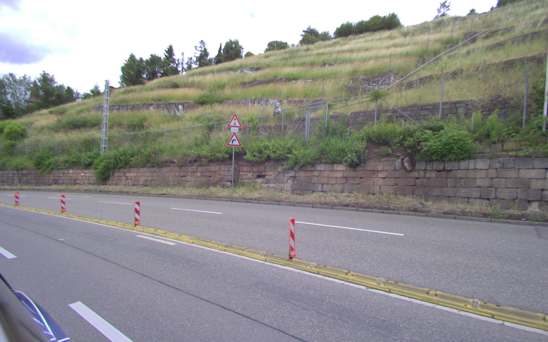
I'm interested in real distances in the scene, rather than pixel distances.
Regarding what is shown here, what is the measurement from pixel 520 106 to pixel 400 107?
4373mm

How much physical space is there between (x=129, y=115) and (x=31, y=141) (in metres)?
11.5

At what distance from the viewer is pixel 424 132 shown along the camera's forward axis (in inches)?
390

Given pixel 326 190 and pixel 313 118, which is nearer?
pixel 326 190

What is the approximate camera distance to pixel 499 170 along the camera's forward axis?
854cm

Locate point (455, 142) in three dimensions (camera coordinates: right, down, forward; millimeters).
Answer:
(5812, -883, 9349)

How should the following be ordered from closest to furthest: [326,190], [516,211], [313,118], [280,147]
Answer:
[516,211] → [326,190] → [280,147] → [313,118]

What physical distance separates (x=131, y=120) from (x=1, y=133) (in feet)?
80.1

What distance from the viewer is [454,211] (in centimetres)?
874

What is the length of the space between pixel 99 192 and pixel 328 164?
17.7 m

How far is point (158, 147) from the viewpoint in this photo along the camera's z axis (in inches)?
806

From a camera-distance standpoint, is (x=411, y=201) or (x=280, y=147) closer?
(x=411, y=201)

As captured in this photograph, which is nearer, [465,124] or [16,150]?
[465,124]

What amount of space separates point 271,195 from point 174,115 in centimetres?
2276

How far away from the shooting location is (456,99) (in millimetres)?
12418

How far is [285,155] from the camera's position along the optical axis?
14109 millimetres

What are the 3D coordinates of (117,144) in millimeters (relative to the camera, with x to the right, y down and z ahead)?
(-13057, -2117, 23856)

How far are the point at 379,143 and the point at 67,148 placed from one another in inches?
1089

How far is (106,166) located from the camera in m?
21.8

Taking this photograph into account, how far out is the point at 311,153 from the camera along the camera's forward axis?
12888mm

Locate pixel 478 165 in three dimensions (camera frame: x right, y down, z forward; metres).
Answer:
(6.18, -0.18, 8.81)

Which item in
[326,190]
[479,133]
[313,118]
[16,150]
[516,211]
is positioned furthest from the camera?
[16,150]

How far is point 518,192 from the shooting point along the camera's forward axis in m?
8.28
